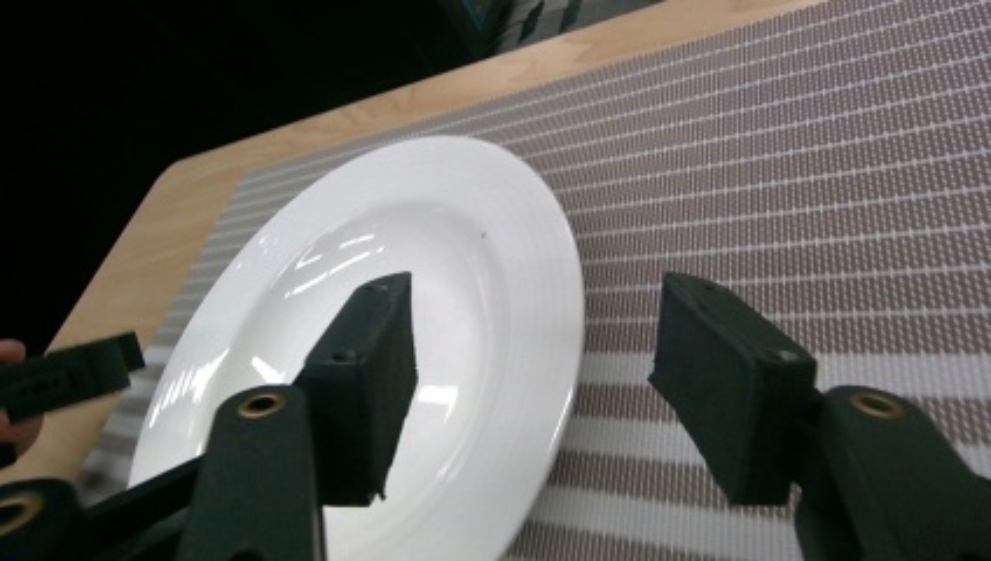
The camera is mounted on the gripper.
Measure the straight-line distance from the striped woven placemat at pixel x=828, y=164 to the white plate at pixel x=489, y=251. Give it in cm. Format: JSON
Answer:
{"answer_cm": 11.9}
